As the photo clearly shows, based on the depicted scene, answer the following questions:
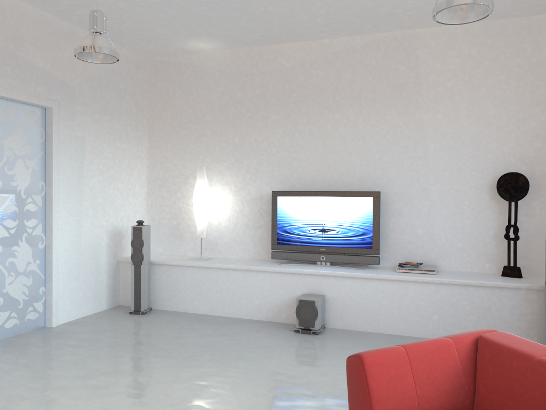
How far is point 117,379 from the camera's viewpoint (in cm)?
384

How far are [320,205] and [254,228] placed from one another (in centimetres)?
107

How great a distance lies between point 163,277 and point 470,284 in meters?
3.71

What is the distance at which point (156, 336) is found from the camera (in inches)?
198

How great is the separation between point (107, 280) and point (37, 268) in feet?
3.59

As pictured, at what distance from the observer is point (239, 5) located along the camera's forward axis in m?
4.98

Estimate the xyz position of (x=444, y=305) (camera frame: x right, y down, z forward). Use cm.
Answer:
(181, 106, 498)

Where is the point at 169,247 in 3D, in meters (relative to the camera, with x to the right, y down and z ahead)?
(-1.50, 0.62, 6.86)

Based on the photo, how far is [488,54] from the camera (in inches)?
211

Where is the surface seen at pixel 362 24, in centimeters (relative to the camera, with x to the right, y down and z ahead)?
(104, -209, 550)

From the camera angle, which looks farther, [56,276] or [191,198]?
[191,198]

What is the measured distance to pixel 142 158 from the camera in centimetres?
687

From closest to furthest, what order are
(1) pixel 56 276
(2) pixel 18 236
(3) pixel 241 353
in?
(3) pixel 241 353 < (2) pixel 18 236 < (1) pixel 56 276

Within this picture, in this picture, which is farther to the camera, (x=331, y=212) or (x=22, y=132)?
(x=331, y=212)

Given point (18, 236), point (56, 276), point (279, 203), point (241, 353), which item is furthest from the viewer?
point (279, 203)

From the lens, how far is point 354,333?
17.0ft

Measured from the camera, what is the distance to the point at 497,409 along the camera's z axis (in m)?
2.33

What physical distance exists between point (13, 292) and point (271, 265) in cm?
286

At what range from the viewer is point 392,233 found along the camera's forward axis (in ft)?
18.9

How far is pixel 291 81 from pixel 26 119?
3174mm

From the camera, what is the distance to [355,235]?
566 centimetres

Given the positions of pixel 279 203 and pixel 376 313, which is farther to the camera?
pixel 279 203

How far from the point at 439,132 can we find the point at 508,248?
151 centimetres
